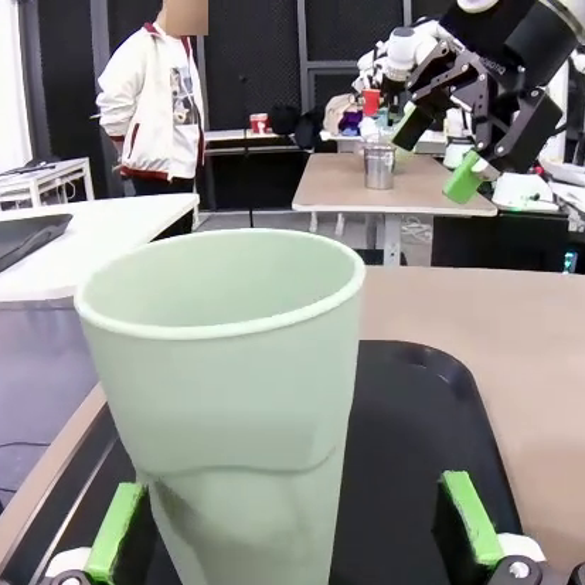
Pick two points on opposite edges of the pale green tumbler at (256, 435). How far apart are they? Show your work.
True size ≈ 7.1 cm
Opposite edges: (117, 423), (345, 444)
Size in the image = √((345 − 117)² + (444 − 423)²) = 229 px
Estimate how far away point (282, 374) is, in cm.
12.5
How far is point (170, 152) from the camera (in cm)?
170.2
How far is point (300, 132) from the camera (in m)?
3.33
